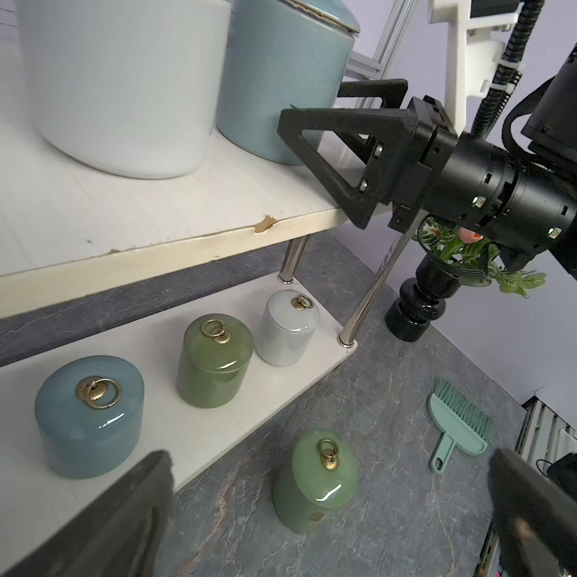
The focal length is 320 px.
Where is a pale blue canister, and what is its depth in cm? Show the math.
Location: (90, 397)
Endpoints: (79, 359), (108, 471)
Apparent span = √((108 - 79)² + (471 - 359)²) = 116 px
Physical span ≈ 9.8 cm
Distance = focal length × physical span / apparent span = 320 × 9.8 / 116 = 27.0 cm
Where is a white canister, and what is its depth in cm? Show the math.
Location: (288, 323)
Endpoints: (268, 363), (302, 294)
Apparent span = √((302 - 268)² + (363 - 294)²) = 77 px
Physical span ≈ 9.9 cm
Distance = focal length × physical span / apparent span = 320 × 9.9 / 77 = 41.1 cm
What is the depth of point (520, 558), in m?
0.079
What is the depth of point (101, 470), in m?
0.289
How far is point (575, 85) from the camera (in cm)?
17.9
